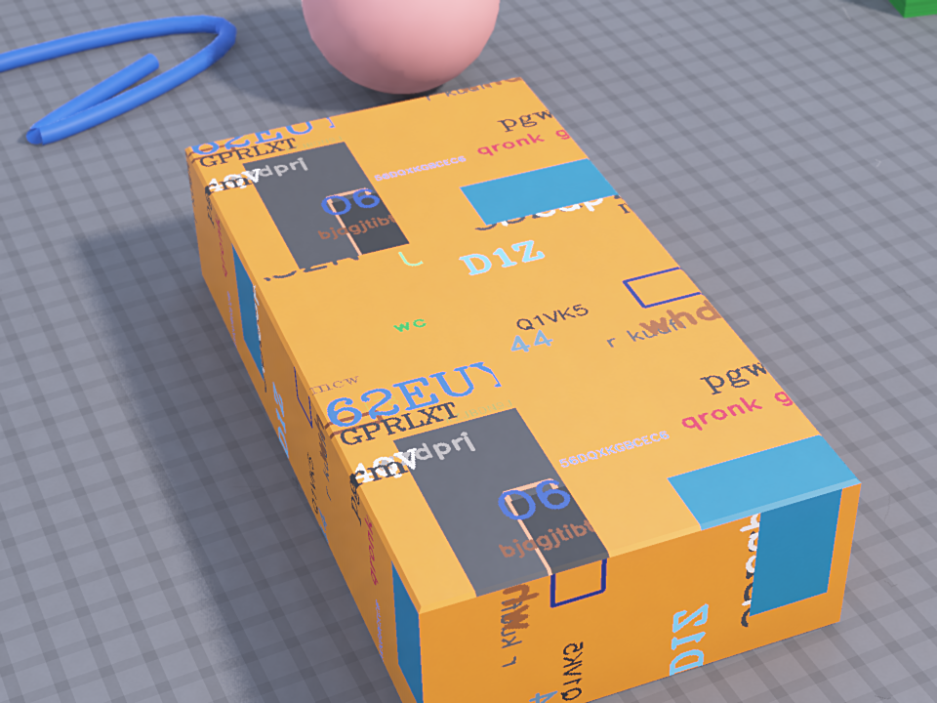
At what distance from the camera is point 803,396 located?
40.9 cm

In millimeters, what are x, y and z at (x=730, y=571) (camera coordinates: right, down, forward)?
(49, 41, 331)

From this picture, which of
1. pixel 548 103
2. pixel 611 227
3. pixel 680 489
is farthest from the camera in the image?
pixel 548 103

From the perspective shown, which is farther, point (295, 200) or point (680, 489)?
point (295, 200)

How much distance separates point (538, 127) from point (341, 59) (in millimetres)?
91

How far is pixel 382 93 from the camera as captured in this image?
522mm

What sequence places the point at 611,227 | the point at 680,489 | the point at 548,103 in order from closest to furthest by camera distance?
1. the point at 680,489
2. the point at 611,227
3. the point at 548,103

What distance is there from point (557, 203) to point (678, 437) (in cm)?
8.4

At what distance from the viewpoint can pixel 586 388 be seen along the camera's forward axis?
1.155 ft

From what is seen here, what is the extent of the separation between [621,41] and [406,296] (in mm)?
195

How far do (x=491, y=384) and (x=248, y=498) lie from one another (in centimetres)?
6.6

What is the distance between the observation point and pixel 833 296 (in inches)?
17.28

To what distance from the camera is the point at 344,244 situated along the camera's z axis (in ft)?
1.289

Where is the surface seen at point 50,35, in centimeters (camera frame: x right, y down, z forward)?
(-13.0, -9.8, 55.4)

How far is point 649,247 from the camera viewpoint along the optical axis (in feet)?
1.279

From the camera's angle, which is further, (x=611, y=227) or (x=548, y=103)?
(x=548, y=103)

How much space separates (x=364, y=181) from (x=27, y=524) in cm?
10.9

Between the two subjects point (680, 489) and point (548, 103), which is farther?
point (548, 103)

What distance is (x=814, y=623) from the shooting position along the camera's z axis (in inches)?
13.78

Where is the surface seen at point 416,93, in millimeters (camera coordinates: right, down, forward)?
(-15, -76, 521)

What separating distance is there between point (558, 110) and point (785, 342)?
12.0 cm

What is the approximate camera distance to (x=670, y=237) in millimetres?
460

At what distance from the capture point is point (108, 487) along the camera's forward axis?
0.389 metres
